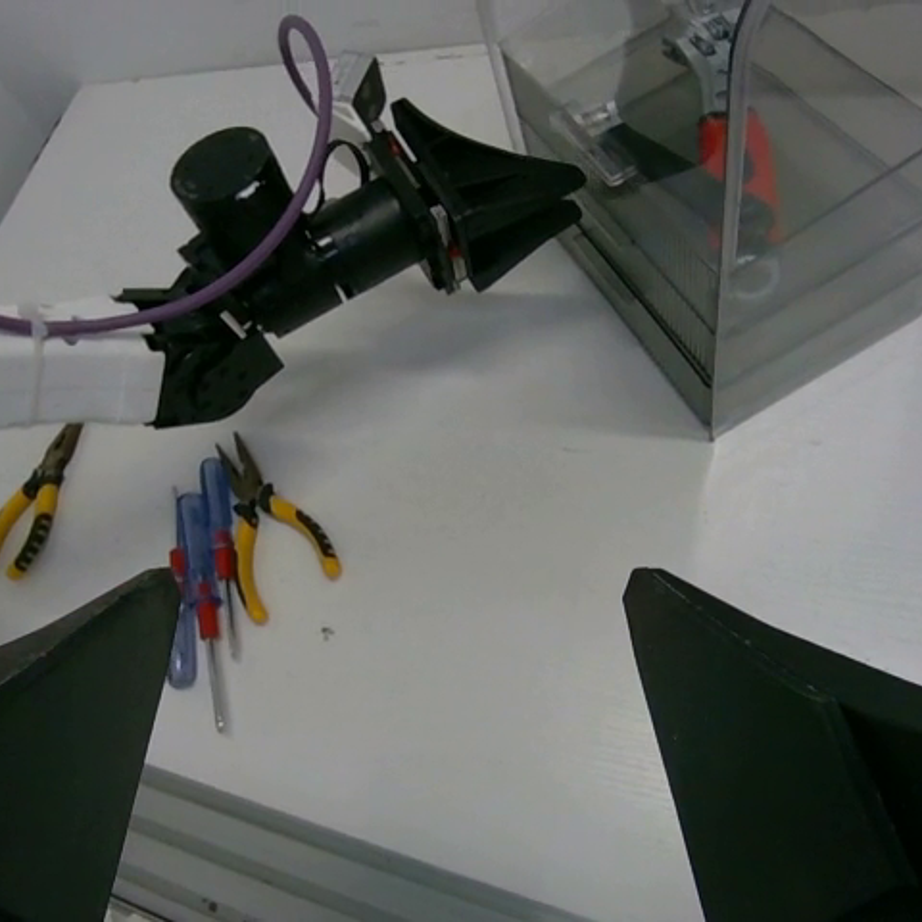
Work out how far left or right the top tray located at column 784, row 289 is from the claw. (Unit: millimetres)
191 millimetres right

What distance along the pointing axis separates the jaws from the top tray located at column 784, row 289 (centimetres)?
23.2 centimetres

